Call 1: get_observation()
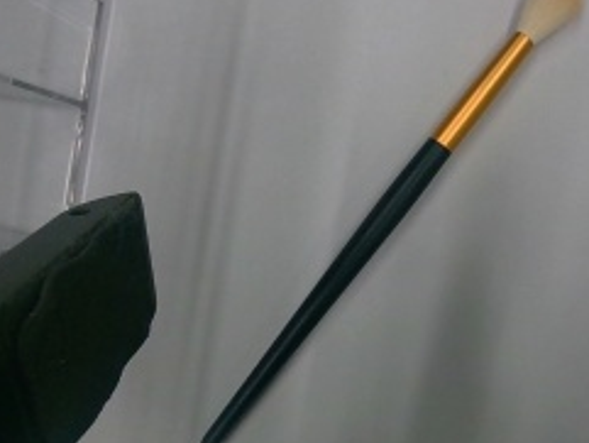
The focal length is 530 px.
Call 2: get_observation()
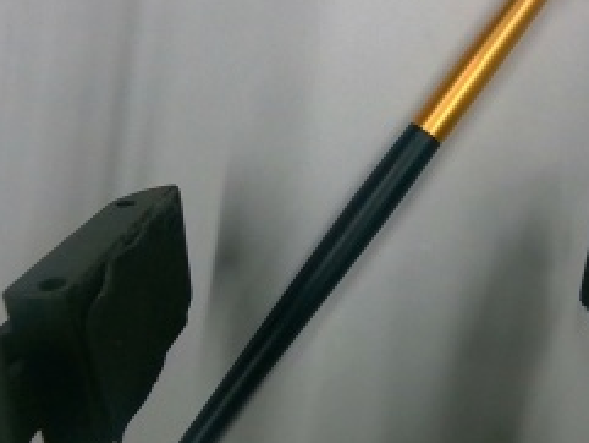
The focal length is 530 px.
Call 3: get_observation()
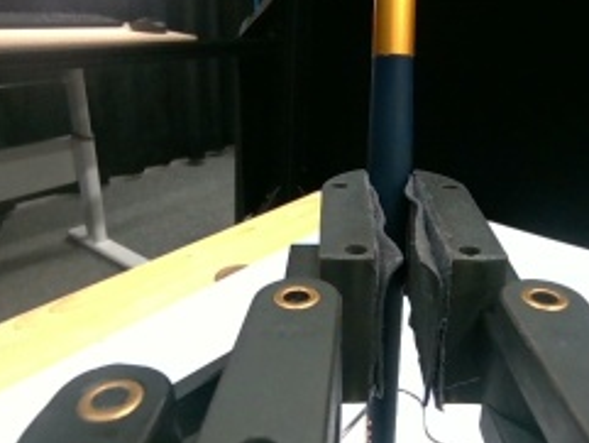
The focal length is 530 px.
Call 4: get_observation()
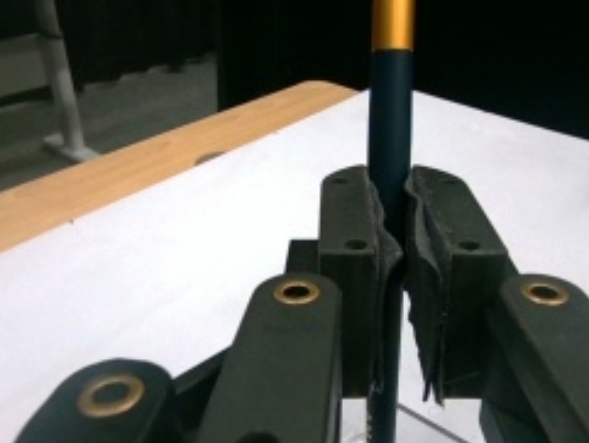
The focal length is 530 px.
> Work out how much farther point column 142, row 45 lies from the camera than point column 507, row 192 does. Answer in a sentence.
The camera's distance to point column 142, row 45 is greater than its distance to point column 507, row 192 by 2.122 metres.
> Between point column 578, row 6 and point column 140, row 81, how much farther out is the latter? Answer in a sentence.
In this image, point column 140, row 81 is behind point column 578, row 6 by roughly 1.858 metres.
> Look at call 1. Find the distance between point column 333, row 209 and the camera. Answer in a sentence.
Measured from the camera, point column 333, row 209 is 0.148 metres away.
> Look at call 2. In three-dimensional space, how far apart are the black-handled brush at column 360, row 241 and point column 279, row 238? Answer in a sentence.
The direct distance between the black-handled brush at column 360, row 241 and point column 279, row 238 works out to 0.017 metres.
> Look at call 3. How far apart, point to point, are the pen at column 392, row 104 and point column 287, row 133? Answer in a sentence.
The distance from the pen at column 392, row 104 to point column 287, row 133 is 1.327 metres.
